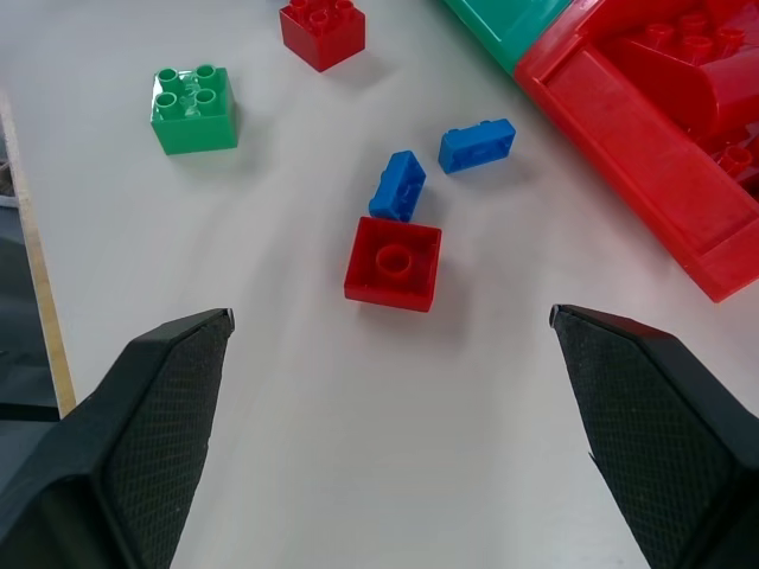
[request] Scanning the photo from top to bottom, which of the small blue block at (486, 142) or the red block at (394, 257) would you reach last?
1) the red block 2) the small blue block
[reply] 1
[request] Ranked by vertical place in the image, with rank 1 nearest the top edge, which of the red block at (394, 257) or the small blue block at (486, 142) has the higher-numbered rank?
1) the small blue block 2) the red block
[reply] 2
